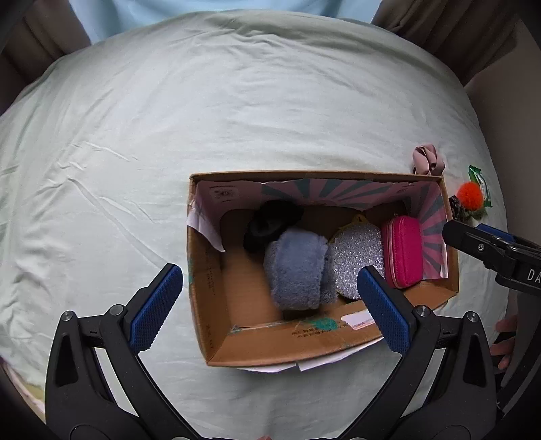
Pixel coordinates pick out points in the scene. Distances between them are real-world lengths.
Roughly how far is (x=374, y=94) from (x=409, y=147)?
0.432ft

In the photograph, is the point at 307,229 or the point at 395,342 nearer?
the point at 395,342

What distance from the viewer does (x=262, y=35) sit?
0.350 metres

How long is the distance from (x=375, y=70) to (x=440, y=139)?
0.728ft

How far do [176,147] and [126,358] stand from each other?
0.289m

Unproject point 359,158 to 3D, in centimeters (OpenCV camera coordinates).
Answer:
(14.1, -8.0, 30.4)

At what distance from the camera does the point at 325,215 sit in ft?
0.888

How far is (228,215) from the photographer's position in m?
0.254

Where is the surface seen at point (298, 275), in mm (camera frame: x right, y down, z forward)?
(27, 63, 190)

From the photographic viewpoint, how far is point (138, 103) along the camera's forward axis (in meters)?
0.292

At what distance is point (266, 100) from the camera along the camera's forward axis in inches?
12.35

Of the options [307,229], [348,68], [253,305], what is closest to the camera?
[253,305]

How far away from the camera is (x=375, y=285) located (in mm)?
91

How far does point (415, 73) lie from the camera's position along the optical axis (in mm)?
383

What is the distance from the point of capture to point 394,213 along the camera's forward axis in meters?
0.282

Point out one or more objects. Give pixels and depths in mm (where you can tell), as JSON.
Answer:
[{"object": "green wipes pack", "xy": [478, 180]}, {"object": "silver glitter pouch", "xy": [358, 257], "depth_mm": 251}, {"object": "pink cloth", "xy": [427, 158], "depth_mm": 291}, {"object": "orange pompom", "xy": [470, 196]}, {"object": "pink zip case", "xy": [404, 252], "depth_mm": 226}, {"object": "open cardboard box", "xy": [216, 338], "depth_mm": 163}]

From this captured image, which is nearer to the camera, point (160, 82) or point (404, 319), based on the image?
point (404, 319)

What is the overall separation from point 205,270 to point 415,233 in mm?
269
